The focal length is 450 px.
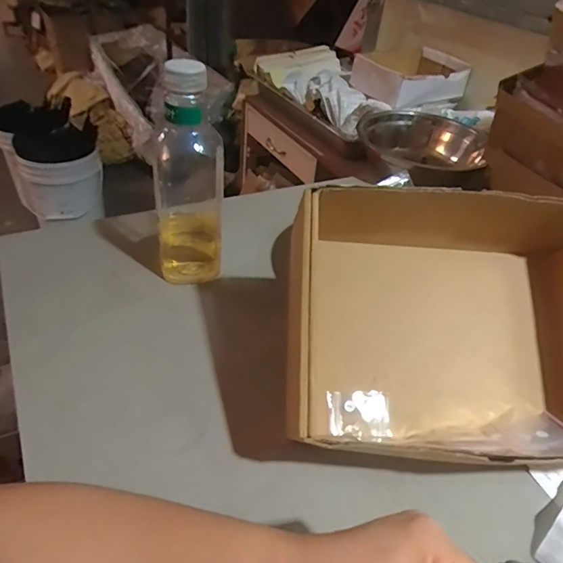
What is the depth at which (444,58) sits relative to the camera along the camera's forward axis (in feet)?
3.432

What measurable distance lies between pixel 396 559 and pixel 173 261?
42.3 cm

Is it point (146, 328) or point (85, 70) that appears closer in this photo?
point (146, 328)

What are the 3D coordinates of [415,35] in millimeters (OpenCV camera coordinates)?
(320, -590, 1090)

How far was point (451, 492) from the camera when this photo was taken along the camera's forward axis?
1.288 feet

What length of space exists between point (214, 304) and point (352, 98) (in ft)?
2.112

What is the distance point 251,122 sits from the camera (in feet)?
4.298

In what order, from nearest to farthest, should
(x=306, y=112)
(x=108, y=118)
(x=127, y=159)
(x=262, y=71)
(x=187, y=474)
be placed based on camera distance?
(x=187, y=474)
(x=306, y=112)
(x=262, y=71)
(x=108, y=118)
(x=127, y=159)

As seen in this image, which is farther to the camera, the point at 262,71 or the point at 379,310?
the point at 262,71

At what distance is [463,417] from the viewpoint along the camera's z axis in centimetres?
43.3

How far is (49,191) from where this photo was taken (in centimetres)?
178.2

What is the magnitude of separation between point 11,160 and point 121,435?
170.2 cm

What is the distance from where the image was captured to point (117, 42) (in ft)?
6.491

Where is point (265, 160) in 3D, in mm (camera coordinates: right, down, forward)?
(-48, -366, 1378)

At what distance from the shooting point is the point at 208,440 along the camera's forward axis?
41.2 centimetres

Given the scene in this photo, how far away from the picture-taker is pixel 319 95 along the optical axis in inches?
40.43

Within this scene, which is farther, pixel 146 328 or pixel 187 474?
pixel 146 328

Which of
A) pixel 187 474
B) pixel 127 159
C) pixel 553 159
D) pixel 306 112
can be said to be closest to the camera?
pixel 187 474

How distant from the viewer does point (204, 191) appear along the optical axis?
1.799 feet

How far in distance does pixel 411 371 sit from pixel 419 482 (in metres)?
0.101

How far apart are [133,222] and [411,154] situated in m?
0.529

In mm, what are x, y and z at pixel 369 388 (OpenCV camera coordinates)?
(85, 103, 437)

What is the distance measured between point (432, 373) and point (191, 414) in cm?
23.7
